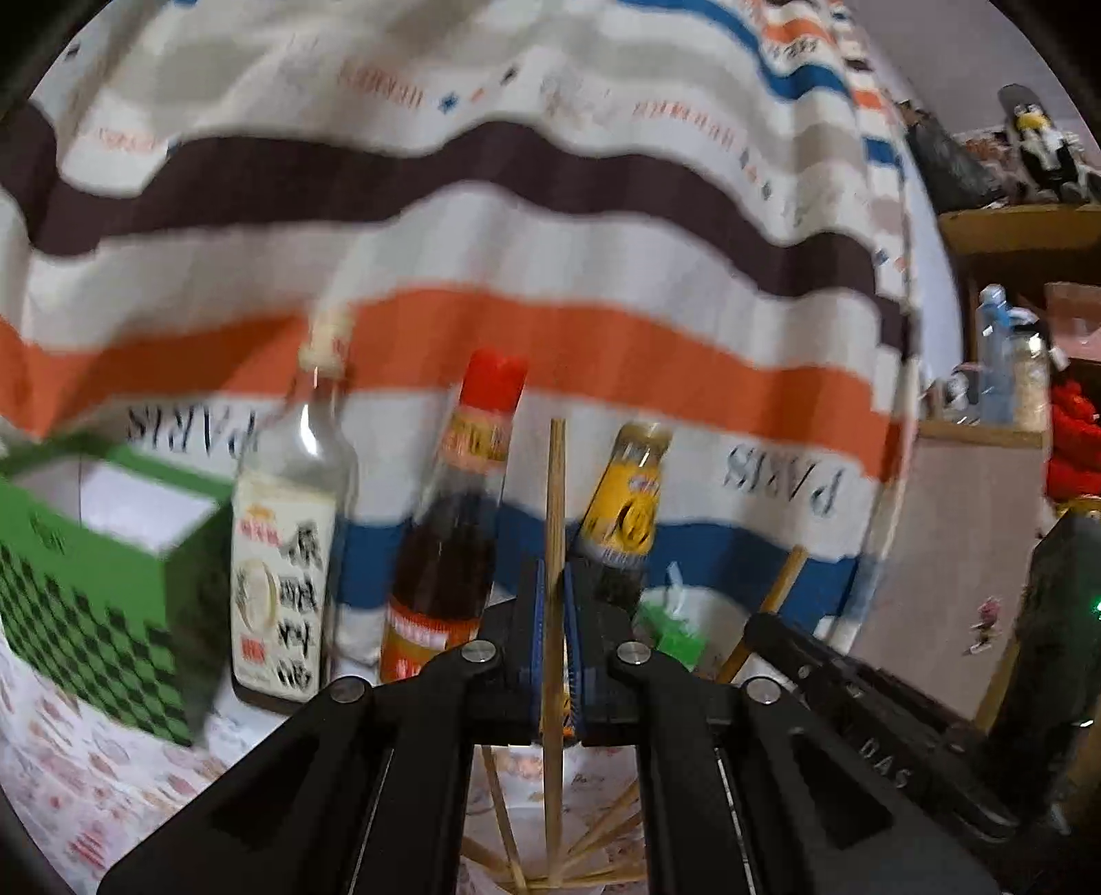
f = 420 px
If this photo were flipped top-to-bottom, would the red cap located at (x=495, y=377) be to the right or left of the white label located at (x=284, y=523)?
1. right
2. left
1
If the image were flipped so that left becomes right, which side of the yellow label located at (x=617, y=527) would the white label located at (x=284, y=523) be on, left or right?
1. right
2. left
1
